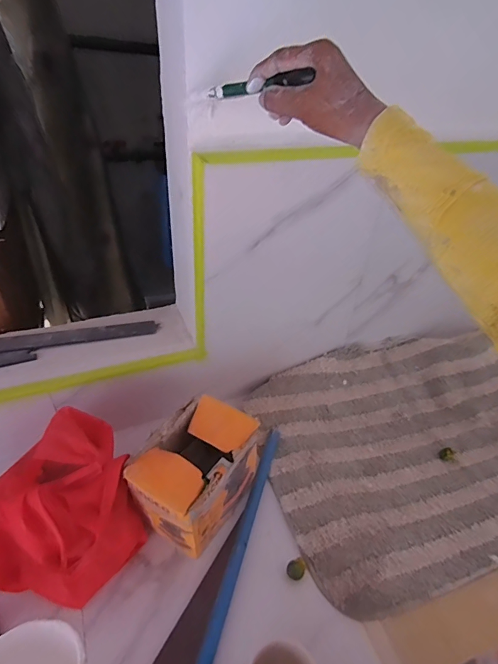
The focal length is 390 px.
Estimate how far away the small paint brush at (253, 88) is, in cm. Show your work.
Edge pixels: (206, 94), (315, 74)
Actual size parallel to the image plane ≈ 11.7 cm
Size in the image = √((315 − 206)² + (94 − 74)²) = 111 px
Distance = focal length × actual size ÷ size in the image = 390 × 11.7 ÷ 111 = 41.1 cm
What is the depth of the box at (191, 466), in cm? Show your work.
Edge pixels: (239, 410), (152, 528)
Actual size parallel to the image plane ≈ 23.3 cm
Size in the image = √((239 − 152)² + (528 − 410)²) = 147 px
Distance = focal length × actual size ÷ size in the image = 390 × 23.3 ÷ 147 = 61.8 cm
